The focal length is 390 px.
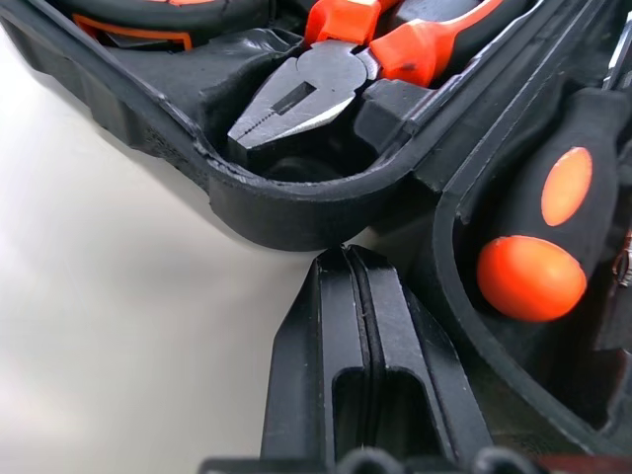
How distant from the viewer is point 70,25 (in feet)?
0.263

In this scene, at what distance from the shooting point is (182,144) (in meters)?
0.073

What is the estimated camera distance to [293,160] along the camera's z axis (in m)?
0.088

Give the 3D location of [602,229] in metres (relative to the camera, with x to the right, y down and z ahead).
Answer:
(0.067, -0.002, 0.090)

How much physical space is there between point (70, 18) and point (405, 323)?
0.333 feet

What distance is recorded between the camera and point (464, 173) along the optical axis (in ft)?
0.269

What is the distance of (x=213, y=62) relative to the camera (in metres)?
0.093

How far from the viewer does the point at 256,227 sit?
0.266ft

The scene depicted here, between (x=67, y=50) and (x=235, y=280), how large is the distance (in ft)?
0.198

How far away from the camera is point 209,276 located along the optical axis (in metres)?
0.094

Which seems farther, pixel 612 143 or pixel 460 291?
pixel 612 143

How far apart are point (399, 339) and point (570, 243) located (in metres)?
0.053

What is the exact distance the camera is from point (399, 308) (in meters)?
0.069

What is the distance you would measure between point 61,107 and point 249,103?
5.8 cm

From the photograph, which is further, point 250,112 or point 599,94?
point 599,94

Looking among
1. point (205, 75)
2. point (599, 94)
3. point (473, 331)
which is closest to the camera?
point (473, 331)

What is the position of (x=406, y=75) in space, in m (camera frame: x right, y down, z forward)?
(0.023, -0.041, 0.098)

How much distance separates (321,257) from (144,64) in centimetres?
5.9

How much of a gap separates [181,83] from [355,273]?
0.182 ft

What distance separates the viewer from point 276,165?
0.282 feet

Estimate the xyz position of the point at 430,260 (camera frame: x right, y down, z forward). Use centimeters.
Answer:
(2.2, 0.4, 7.6)

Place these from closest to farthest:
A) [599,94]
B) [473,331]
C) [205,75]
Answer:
[473,331], [205,75], [599,94]
